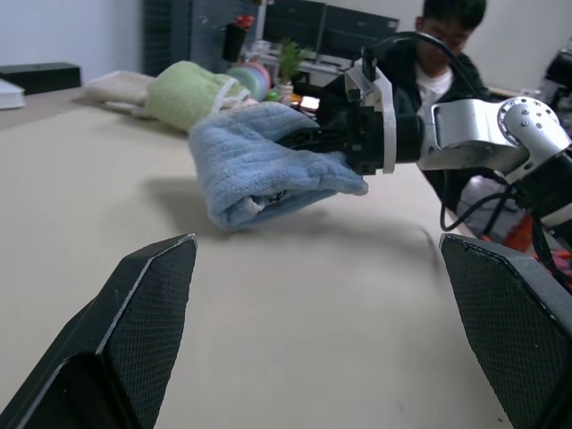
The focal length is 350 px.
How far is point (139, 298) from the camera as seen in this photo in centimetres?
6.8

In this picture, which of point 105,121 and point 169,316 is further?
point 105,121

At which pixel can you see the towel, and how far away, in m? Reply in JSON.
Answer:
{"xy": [260, 161], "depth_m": 0.317}

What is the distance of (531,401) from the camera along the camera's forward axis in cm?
6.5

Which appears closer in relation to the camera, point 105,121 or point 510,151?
point 510,151

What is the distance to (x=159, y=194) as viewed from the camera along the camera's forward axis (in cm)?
36.8

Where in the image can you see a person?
(440, 55)

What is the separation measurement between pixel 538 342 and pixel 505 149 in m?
0.30

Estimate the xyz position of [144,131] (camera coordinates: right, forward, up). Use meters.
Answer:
(-0.216, 0.539, 0.129)

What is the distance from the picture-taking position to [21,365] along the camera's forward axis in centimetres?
17.7

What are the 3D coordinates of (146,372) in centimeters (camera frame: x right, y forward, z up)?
(-2.7, 6.9, -3.1)

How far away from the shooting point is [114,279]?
0.07 metres

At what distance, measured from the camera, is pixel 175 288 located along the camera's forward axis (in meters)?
0.09

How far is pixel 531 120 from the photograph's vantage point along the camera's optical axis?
311mm

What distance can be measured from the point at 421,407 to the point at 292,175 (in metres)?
0.19

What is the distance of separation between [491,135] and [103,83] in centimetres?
60.4

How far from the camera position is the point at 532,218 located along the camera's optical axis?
12.97 inches

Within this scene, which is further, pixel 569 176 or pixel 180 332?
pixel 569 176

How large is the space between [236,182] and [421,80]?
1.00 m
